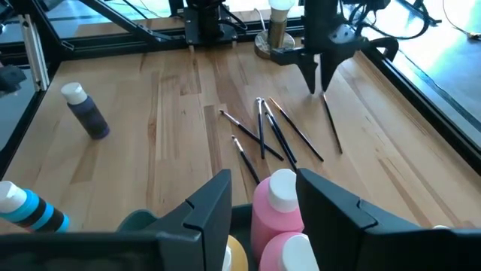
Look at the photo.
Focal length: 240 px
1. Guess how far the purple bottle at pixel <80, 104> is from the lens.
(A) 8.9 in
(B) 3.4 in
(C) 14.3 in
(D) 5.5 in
(C)
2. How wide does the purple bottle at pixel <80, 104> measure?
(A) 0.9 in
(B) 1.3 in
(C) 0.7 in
(B)
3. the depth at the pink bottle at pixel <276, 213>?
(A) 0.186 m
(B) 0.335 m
(A)
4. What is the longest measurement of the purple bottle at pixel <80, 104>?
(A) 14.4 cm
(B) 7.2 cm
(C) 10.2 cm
(C)
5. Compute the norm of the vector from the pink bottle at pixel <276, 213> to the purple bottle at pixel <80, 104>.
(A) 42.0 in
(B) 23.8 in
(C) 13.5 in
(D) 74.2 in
(C)
